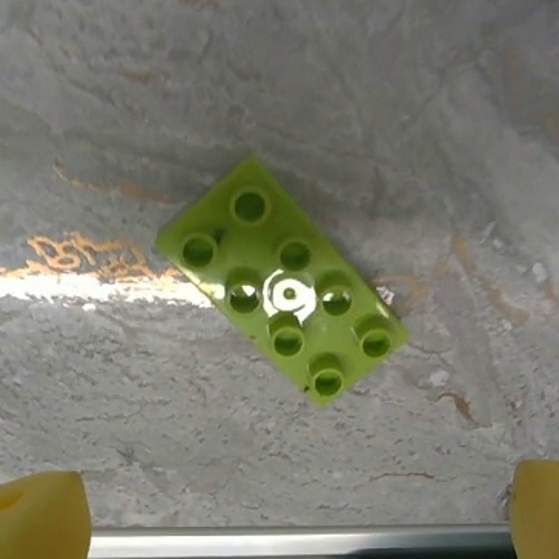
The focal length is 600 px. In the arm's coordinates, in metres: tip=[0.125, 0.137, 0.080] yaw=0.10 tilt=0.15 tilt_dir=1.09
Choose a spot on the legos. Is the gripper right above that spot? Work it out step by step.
Legos: at (283, 297)
Where the gripper would land: (276, 337)
Gap right in the picture ~ 0.002 m
Gap up in the picture ~ 0.009 m
Picture right, in the arm's axes = (cos(yaw), sin(yaw)) = (cos(0.10), sin(0.10)) = (0.995, 0.100)
Picture up, in the arm's axes = (-sin(yaw), cos(yaw)) = (-0.100, 0.995)
Move = gap right * picture right + gap up * picture up = 0.002 * (0.995, 0.100) + 0.009 * (-0.100, 0.995) = (0.001, 0.009) m
Target = tip + move = (0.125, 0.137) + (0.001, 0.009) = (0.126, 0.146) m
Distance to move = sqrt(0.001**2 + 0.009**2) = 0.009 m
Lined up (within 0.02 m)? 0.009 < 0.02, so yes
